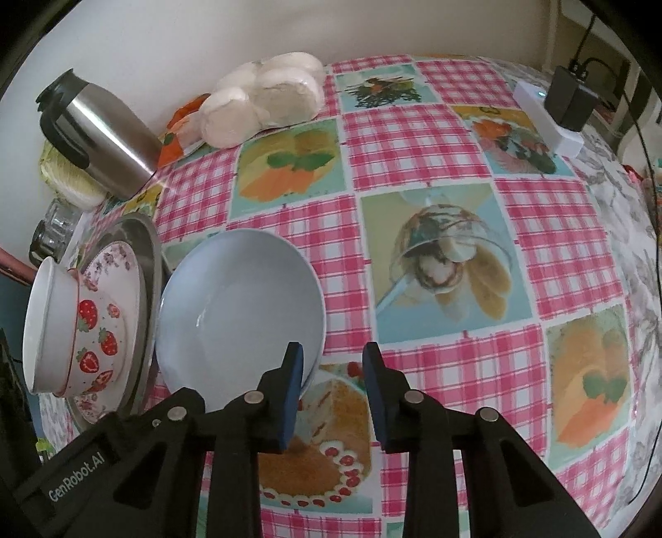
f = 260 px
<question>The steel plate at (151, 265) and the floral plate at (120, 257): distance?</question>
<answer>8.7 centimeters</answer>
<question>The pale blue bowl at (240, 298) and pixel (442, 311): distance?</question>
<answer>13.3 centimeters</answer>
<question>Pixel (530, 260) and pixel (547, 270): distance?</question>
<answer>1.7 centimeters</answer>
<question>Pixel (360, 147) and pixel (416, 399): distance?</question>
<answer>21.3 centimeters</answer>
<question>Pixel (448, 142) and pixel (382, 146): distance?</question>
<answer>6.4 centimeters</answer>
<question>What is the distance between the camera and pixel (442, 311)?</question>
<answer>15.3 centimeters</answer>
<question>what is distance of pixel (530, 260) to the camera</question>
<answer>14.5 centimeters</answer>
